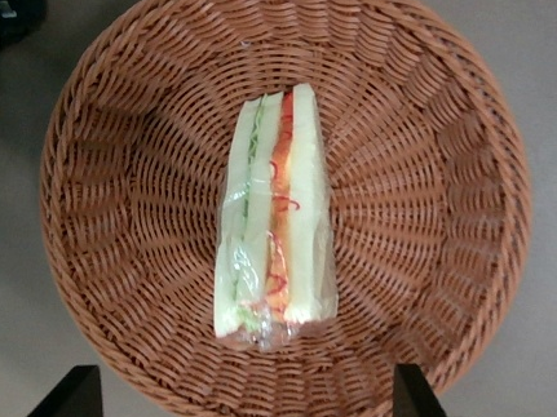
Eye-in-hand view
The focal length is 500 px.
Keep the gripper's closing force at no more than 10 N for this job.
### Camera-to-spot at x=301, y=149 range? Report lengths in m. Format: JSON
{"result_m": 0.271}

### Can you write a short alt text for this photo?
A plastic-wrapped sandwich lies in a round brown wicker basket, seen from above.

### Depth of the sandwich at pixel x=273, y=221 from the viewer? Report lengths in m. Format: JSON
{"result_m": 0.250}

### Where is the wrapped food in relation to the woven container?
The wrapped sandwich is inside the wicker basket, near its middle.

### From this vantage point, how far off is the basket at pixel x=425, y=143? Report lengths in m. Format: JSON
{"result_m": 0.314}

### whether the spot at x=270, y=314 is farther from the viewer than the spot at x=337, y=17
Format: JSON
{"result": false}

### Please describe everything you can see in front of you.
You are looking down into a round, reddish-brown wicker basket on a plain grey surface. A sandwich in clear wrapping, with white bread and green and orange-red layers of filling, lies inside it. Two dark gripper tips show at the bottom edge, and something dark is in the top left corner.

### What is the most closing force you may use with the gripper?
10 N

